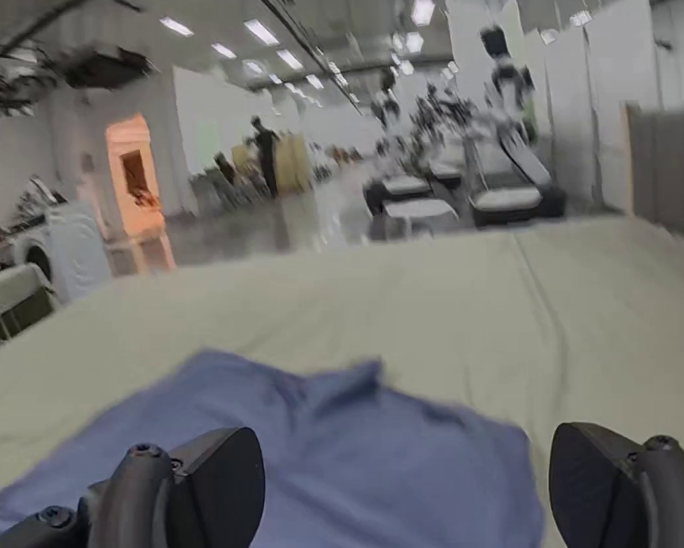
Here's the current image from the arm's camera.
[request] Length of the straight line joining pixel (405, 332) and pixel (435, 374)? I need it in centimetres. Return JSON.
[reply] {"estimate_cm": 13.0}
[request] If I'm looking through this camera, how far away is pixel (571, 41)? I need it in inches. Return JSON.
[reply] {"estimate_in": 106.6}
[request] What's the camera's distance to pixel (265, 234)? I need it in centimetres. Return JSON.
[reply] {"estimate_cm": 457.3}
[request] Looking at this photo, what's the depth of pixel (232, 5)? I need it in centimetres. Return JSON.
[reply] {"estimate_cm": 670.2}
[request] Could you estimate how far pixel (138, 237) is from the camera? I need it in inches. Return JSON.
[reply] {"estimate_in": 256.9}
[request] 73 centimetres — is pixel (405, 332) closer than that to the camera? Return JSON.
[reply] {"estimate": true}
